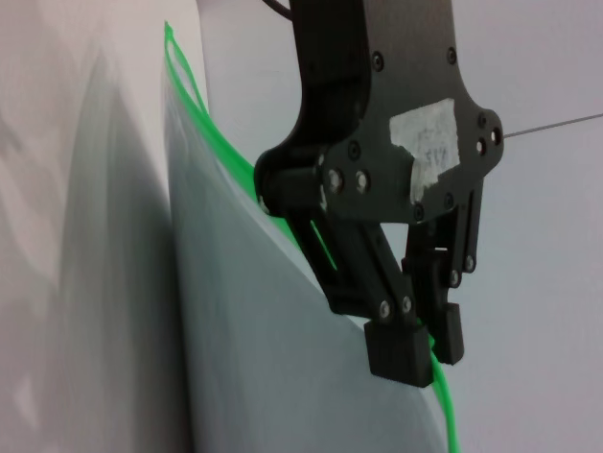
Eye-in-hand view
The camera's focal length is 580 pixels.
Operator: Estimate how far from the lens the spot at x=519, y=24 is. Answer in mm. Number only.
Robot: 589
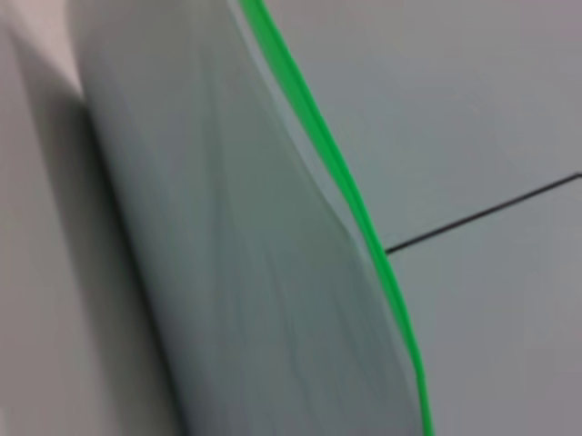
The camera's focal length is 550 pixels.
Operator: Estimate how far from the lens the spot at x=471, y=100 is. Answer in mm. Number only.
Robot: 413
